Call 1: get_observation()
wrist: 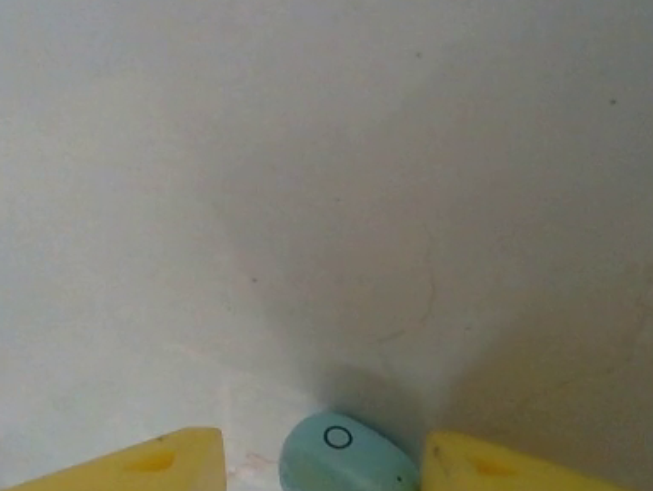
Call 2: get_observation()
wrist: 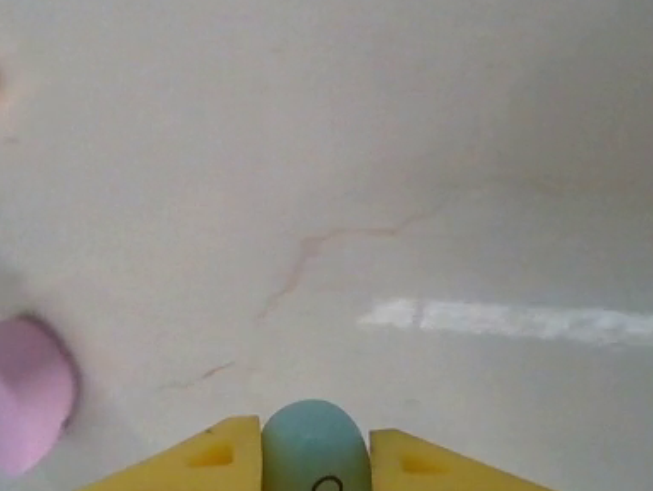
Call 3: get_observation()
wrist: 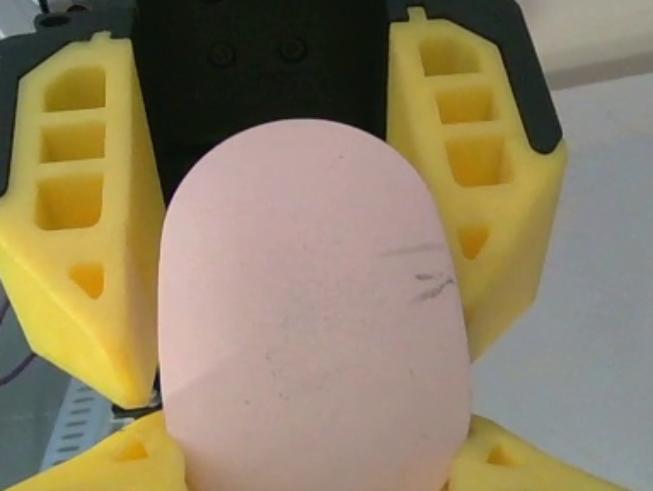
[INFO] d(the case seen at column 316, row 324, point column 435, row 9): 73 millimeters
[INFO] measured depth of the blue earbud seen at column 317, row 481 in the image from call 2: 83 millimeters
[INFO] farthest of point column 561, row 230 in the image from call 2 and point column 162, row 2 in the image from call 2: point column 162, row 2 in the image from call 2
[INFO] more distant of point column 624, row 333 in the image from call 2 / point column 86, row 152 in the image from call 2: point column 86, row 152 in the image from call 2
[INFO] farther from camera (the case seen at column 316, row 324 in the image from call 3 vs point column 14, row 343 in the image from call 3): point column 14, row 343 in the image from call 3
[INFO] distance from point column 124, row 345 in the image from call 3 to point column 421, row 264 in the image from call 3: 43 millimeters
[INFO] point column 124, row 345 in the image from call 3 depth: 95 millimeters
